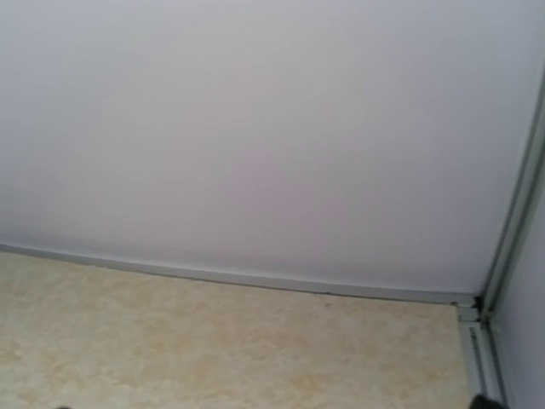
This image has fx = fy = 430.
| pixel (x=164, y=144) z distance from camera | 61.7 cm |
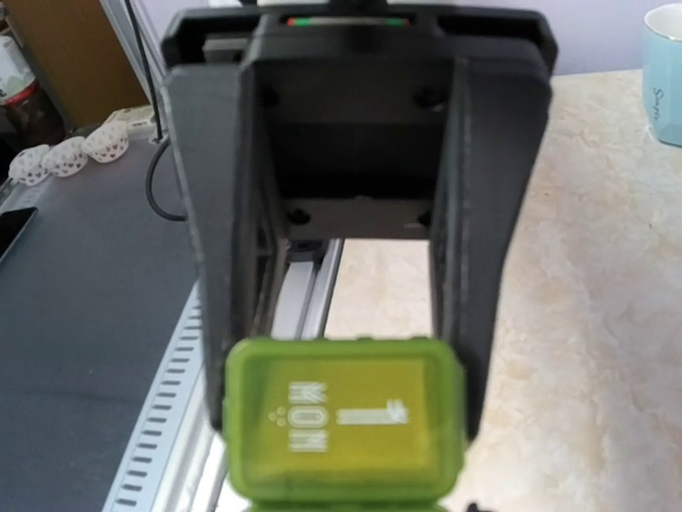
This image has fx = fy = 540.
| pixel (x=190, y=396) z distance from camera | 39.4 cm |
